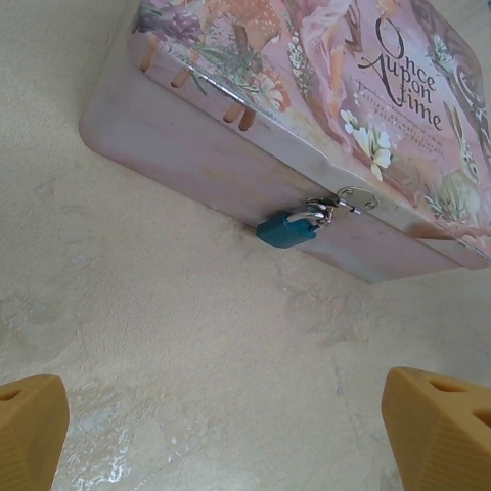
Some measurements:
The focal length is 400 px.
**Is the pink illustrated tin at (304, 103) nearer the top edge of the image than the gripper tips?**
Yes

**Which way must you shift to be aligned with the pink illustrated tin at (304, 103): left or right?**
Right

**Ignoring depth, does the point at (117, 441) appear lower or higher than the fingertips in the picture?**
Lower

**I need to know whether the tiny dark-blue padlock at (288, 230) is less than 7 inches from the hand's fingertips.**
Yes

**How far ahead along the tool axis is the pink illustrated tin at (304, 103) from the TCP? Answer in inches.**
4.3 inches

